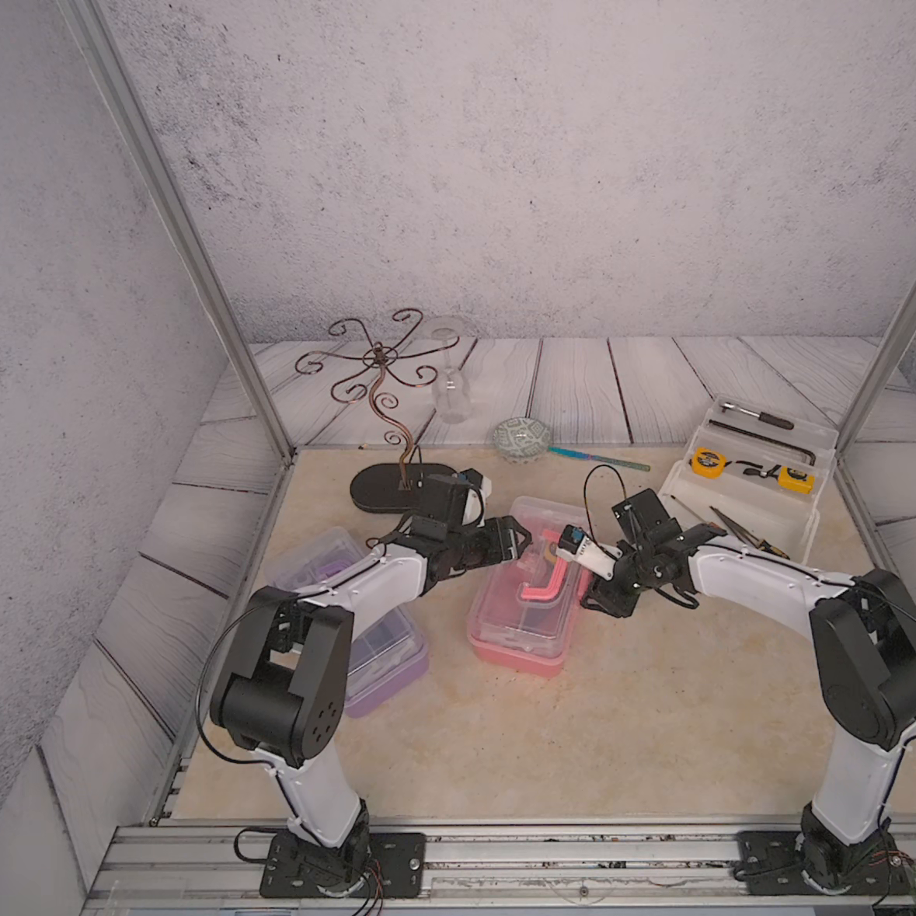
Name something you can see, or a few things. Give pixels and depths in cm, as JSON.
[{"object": "clear glass bottle", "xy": [452, 394], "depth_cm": 106.4}, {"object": "black silver ratchet tool", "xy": [725, 405], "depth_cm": 114.0}, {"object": "long black hex key", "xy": [812, 455], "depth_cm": 106.0}, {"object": "yellow tape measure", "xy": [708, 464], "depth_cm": 107.5}, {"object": "yellow tape measure", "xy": [806, 485], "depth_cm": 103.5}, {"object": "brown metal jewelry stand", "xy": [401, 485], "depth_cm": 114.4}]
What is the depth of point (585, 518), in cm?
82.6
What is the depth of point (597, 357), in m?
1.113
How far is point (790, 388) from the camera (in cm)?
116.9
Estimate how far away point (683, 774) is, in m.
0.822
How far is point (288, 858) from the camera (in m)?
0.687
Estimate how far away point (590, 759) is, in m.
0.839
